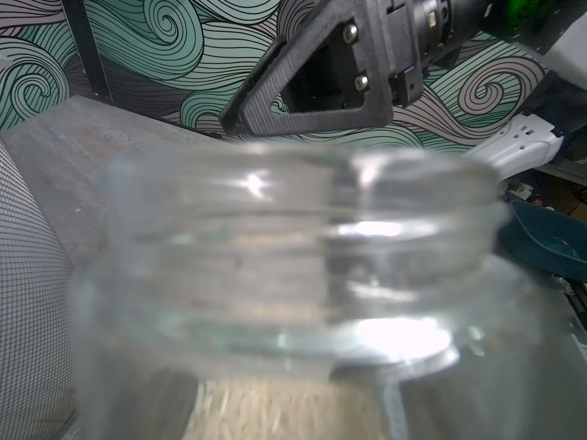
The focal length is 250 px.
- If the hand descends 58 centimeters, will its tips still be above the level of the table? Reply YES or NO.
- NO
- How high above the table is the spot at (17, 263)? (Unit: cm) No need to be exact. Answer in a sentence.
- Its height is 21 centimeters.
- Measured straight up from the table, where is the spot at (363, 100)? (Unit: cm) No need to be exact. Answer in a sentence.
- Its height is 32 centimeters.
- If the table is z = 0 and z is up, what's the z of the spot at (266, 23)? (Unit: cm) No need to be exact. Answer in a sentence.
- It's 24 centimeters up.
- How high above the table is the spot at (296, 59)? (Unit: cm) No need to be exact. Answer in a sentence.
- Its height is 33 centimeters.
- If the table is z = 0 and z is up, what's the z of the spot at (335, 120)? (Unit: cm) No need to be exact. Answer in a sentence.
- It's 31 centimeters up.
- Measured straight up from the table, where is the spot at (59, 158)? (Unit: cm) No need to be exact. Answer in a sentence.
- Its height is 0 centimeters.
